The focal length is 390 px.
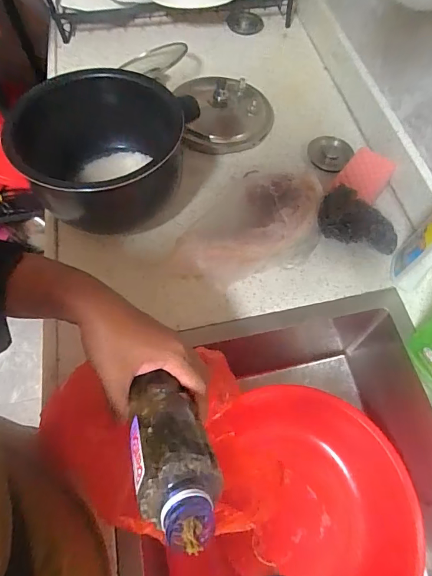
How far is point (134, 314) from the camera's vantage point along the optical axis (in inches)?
13.47

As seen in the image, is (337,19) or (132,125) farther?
(337,19)

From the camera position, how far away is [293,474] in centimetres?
65.0

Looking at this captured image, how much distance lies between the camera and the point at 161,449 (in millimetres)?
267

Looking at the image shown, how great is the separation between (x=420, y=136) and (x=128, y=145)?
1.541ft

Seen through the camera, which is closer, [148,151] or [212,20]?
[148,151]

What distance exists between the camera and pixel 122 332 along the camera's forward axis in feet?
1.091

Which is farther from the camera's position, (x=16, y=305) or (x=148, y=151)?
(x=148, y=151)

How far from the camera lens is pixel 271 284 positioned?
1.893 feet

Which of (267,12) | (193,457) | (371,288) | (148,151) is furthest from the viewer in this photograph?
(267,12)

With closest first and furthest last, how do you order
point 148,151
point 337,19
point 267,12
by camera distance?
1. point 148,151
2. point 337,19
3. point 267,12

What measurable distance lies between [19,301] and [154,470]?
0.178 m

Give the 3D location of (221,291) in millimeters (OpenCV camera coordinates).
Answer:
(9, 4, 559)

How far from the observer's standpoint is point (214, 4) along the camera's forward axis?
0.785 meters

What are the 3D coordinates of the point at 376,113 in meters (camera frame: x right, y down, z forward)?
(0.300, -0.326, 0.687)

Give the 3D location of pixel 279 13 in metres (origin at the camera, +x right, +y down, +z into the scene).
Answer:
(0.155, -0.675, 0.904)

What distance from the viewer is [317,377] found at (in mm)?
731

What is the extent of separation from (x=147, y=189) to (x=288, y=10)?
0.695 meters

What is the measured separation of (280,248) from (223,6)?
2.149 feet

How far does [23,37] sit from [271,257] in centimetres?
96.6

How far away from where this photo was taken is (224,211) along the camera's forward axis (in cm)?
58.4

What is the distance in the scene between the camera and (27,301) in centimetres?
33.2

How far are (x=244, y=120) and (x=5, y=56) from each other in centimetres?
78.3
